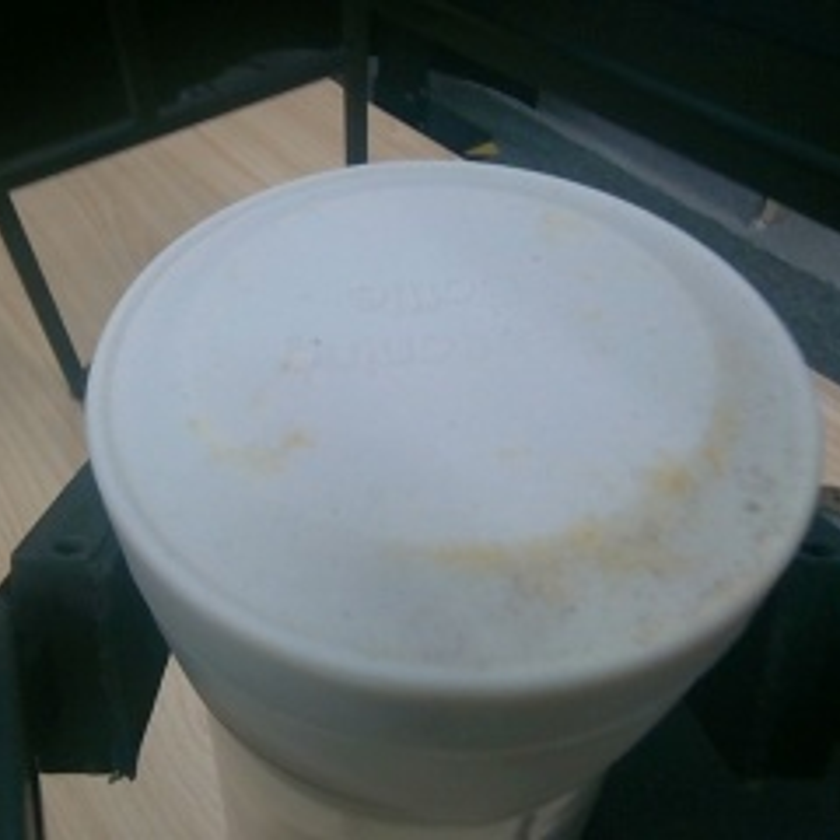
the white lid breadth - 6.1 centimetres
